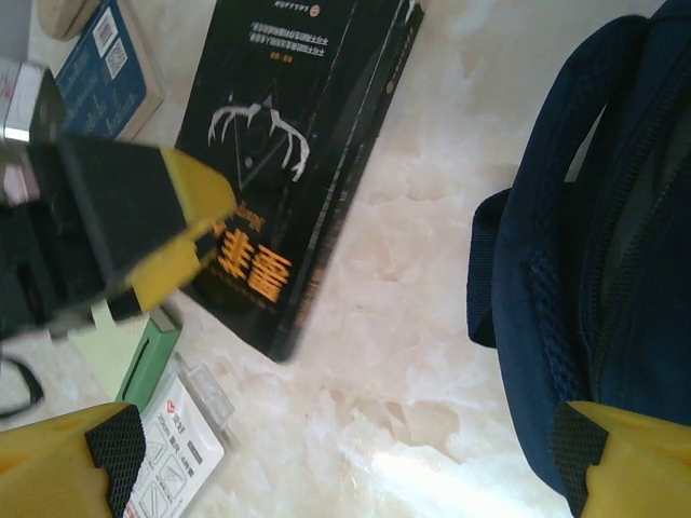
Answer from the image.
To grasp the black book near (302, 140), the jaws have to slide left.
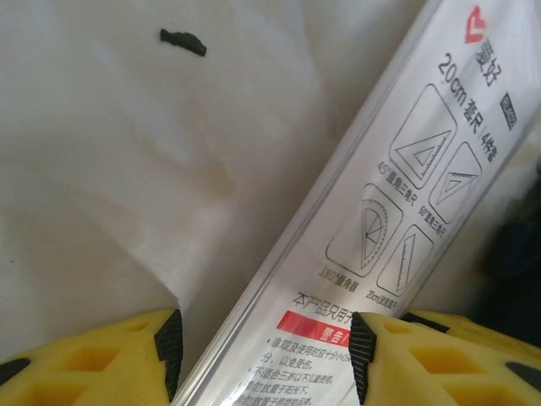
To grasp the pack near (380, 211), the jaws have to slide right.
